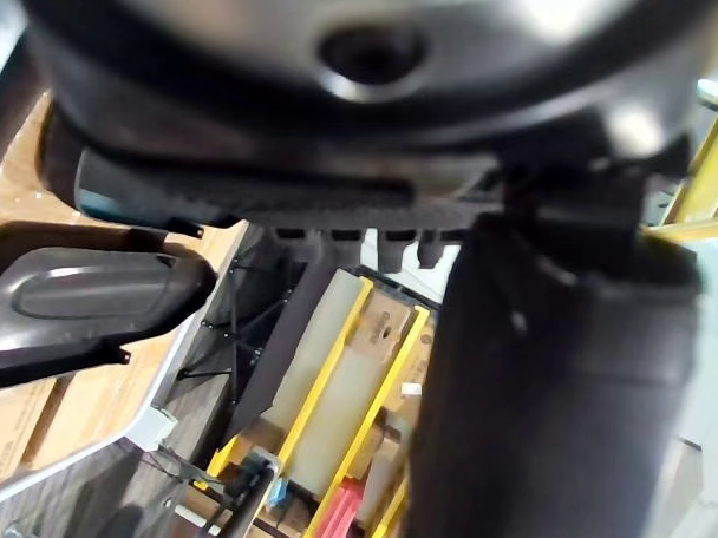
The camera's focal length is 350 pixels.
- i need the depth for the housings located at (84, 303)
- 364 mm
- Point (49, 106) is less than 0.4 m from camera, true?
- Yep
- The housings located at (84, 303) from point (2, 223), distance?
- 116 mm
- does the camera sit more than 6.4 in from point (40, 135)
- Yep
